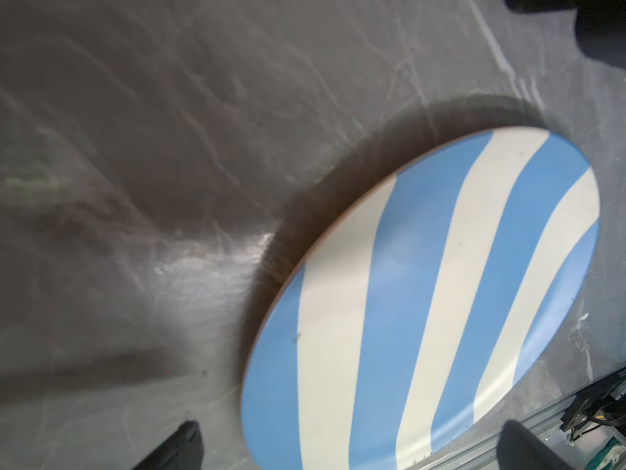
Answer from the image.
Move the jaws to point at the striped plate at pixel (422, 305): how far each way (cm)? A rough figure will do.
=> 3 cm right / 1 cm up
Distance from the jaw tips to the striped plate at pixel (422, 305) along the approach axis (cm)? A rough figure will do.
=> 5 cm
